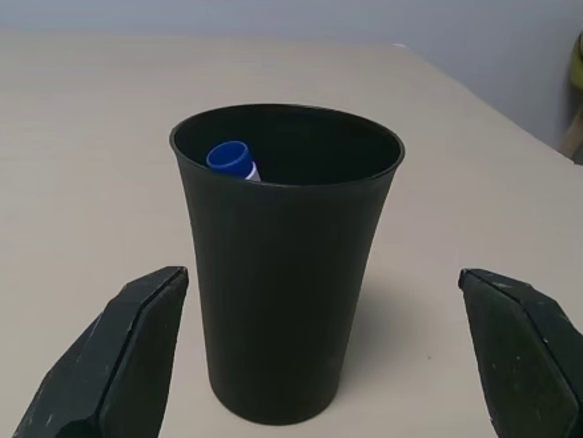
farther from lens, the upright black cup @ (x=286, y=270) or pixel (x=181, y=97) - Pixel (x=181, y=97).
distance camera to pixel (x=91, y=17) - 1301 millimetres.
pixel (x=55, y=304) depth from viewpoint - 278 millimetres.
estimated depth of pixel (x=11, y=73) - 698 millimetres.
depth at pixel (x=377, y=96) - 705 millimetres.
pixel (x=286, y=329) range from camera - 192 millimetres.
